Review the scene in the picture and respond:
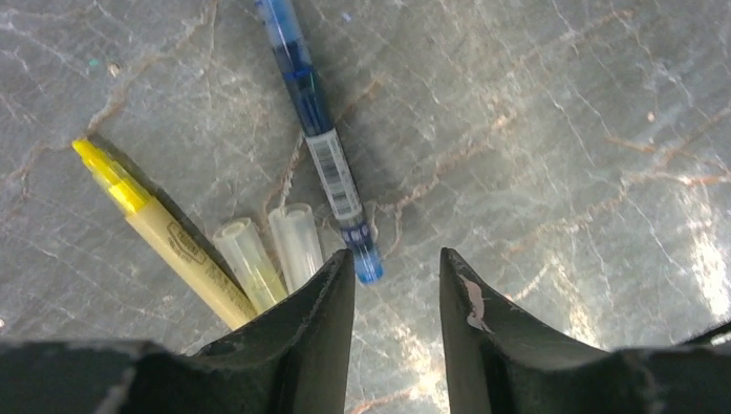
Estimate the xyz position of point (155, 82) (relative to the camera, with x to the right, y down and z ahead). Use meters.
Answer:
(-0.062, -0.037, 0.138)

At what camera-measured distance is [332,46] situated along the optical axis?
0.448ft

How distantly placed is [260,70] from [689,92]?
0.145m

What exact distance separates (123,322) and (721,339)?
261mm

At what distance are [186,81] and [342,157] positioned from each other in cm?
5.1

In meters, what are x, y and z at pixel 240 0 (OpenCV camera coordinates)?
(-0.035, -0.058, 0.130)

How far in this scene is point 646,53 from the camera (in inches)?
5.60

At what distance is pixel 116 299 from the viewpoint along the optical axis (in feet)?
0.557

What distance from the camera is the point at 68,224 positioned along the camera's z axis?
156mm

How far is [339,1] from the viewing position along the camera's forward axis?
0.131 m

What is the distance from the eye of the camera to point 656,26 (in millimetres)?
139

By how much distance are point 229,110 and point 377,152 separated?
48mm

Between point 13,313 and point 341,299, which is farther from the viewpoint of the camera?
point 13,313

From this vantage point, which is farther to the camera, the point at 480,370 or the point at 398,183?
the point at 398,183

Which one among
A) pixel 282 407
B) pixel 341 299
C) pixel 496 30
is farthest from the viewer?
pixel 496 30

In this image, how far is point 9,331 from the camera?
17.3cm

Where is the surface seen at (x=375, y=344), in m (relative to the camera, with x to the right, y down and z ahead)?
(0.005, 0.057, 0.187)

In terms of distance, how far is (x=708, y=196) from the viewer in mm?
167

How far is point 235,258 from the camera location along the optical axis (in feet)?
0.504

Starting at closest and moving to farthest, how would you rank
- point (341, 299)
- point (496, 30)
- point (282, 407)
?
point (282, 407)
point (341, 299)
point (496, 30)

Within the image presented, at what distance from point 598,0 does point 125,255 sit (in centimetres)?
17.7

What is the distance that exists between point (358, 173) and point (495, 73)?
0.182 ft

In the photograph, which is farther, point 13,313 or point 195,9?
point 13,313
